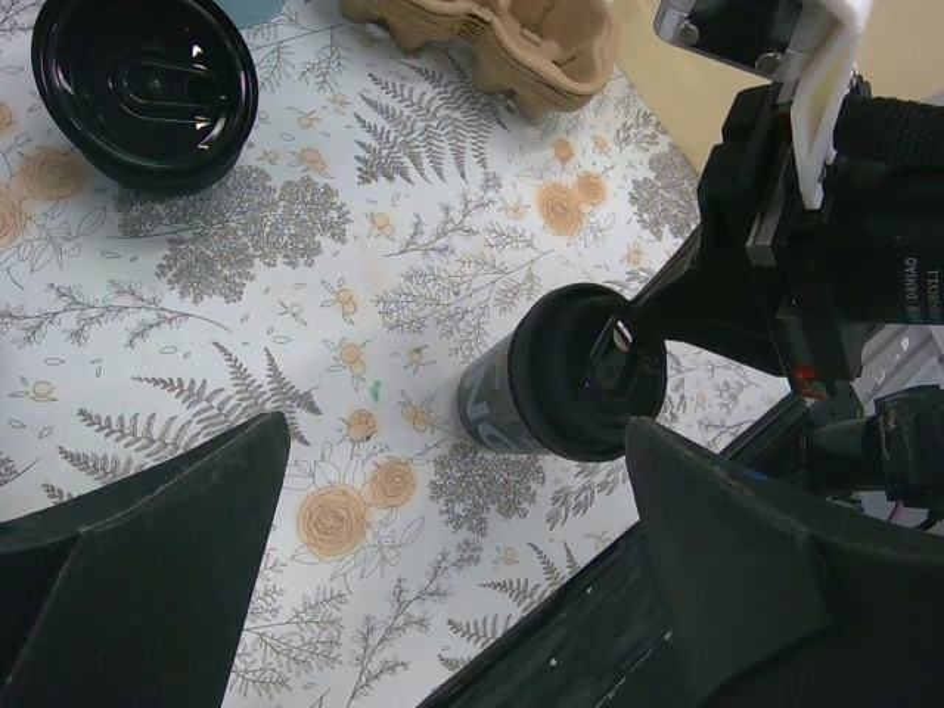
If the picture were rotated 270 degrees clockwise, would the cup appear below or above the sip lid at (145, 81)?
above
If a pointer landed on the cup when it was meant for the sip lid, which direction would correct it, left or right?
left
